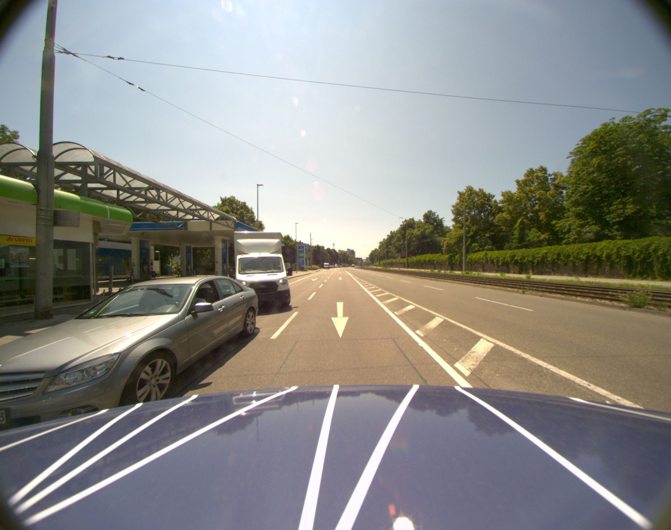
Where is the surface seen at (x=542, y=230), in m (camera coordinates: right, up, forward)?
(30.85, 5.60, 35.36)

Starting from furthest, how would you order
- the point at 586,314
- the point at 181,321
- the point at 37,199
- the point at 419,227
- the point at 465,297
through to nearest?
1. the point at 419,227
2. the point at 465,297
3. the point at 586,314
4. the point at 37,199
5. the point at 181,321

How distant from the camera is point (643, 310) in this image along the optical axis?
7.27 m

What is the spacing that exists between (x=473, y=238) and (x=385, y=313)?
38139mm

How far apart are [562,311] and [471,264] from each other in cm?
3254

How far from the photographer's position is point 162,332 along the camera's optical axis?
297 centimetres

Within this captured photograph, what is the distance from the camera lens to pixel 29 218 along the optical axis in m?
7.46

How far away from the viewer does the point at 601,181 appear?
20.6m

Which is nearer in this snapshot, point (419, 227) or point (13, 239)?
point (13, 239)

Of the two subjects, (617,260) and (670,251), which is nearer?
(670,251)

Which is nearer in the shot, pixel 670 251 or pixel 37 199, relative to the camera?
pixel 37 199

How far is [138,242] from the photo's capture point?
25357 millimetres

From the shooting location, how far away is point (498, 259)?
1211 inches

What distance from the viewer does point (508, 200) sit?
35516mm

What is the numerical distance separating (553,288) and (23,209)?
973 inches

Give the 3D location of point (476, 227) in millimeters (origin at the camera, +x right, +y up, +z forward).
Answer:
(23310, 6684, 39224)

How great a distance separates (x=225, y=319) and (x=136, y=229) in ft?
94.5

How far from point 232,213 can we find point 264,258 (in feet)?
147

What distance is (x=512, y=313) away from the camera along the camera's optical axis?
771 centimetres

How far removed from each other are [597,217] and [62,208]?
121 ft

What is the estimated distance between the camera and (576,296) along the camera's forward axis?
1059 cm

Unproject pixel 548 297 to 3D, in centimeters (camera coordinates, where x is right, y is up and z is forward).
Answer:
(976, -137, 1085)

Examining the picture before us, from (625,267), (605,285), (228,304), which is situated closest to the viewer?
(228,304)
